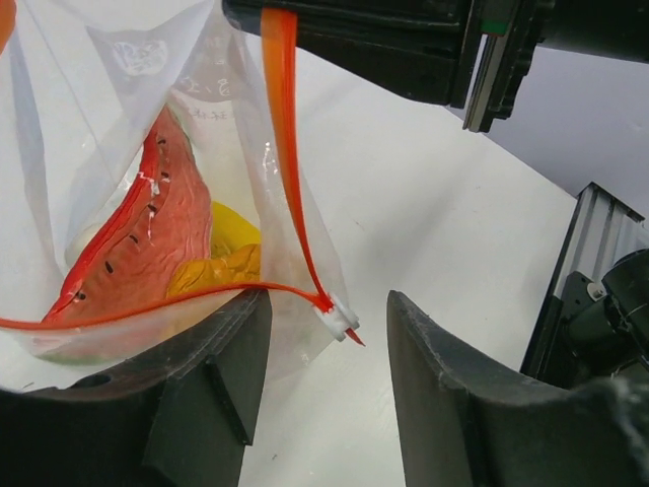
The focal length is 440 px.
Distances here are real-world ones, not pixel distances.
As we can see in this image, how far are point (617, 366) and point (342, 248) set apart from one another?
30.0cm

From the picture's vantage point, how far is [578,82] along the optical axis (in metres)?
0.575

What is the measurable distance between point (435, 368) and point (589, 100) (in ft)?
2.111

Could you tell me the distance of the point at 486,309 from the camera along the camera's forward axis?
0.447 m

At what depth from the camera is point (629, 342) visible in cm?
39.5

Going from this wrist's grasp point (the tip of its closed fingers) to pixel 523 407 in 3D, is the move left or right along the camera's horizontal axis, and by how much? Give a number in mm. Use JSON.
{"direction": "right", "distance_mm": 18}

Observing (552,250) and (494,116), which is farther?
(552,250)

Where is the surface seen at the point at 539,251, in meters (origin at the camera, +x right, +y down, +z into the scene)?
(0.265, 0.009, 0.529)

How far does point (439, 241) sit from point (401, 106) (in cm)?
23.4

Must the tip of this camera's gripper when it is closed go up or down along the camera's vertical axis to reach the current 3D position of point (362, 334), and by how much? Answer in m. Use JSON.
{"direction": "down", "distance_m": 0.062}

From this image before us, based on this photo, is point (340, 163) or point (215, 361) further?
point (340, 163)

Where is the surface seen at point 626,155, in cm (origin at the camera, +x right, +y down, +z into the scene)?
(42.4, -12.3, 59.9)

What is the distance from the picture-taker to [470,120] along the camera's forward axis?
0.508 ft

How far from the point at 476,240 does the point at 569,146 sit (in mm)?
262

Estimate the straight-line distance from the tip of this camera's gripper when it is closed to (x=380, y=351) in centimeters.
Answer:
24.9

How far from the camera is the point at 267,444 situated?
31.0 centimetres

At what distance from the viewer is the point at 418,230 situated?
0.483 m

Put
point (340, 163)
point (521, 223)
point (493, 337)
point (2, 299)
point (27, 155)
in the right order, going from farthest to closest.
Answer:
1. point (521, 223)
2. point (340, 163)
3. point (493, 337)
4. point (27, 155)
5. point (2, 299)

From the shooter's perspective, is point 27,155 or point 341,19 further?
point 27,155

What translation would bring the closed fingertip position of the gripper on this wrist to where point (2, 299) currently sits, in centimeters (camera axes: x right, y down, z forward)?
(-22.8, 2.2, 16.6)

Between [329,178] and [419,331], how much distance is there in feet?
1.305

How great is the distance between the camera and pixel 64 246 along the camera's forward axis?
348 mm

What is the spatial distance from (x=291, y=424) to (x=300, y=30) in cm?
27.3

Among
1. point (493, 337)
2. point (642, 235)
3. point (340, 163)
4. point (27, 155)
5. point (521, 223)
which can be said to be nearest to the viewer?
point (27, 155)

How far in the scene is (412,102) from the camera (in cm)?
63.0

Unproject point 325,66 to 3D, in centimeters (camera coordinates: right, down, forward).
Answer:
(0.1, -24.7, 61.5)

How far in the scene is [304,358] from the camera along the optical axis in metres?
0.352
